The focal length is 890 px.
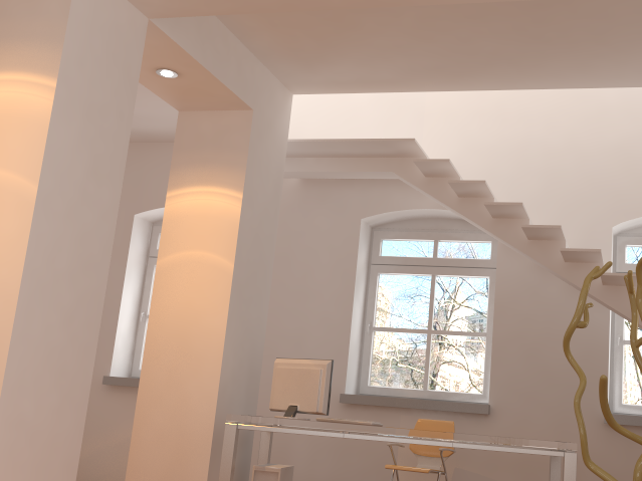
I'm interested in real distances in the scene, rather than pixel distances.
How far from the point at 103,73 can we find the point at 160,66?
3.87 feet

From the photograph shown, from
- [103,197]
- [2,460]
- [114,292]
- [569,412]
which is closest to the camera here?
[2,460]

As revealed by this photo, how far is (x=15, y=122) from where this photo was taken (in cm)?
462

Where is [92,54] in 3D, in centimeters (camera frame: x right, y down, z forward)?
(-122, -100, 487)

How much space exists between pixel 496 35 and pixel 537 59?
474 millimetres

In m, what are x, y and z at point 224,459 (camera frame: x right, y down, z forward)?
(-0.61, 1.40, 5.80)

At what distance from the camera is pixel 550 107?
7970 mm

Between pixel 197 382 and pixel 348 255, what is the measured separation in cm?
236

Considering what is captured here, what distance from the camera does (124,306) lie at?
908cm

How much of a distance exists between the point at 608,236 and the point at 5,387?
5152 mm

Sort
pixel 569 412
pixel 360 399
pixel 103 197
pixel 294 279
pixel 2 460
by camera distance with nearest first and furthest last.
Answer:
1. pixel 2 460
2. pixel 103 197
3. pixel 569 412
4. pixel 360 399
5. pixel 294 279

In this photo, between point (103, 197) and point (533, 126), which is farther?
point (533, 126)

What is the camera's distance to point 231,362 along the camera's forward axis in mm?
6547

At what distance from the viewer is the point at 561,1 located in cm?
537

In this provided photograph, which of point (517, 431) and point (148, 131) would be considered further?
point (148, 131)

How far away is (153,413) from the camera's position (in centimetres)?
649

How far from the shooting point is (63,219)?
4.68m

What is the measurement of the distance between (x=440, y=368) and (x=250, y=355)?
11.9 feet

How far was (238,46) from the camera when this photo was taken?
6.51 m

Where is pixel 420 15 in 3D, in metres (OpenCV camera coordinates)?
(0.65, -1.48, 5.78)

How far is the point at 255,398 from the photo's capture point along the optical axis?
274 inches

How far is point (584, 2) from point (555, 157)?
2.65m
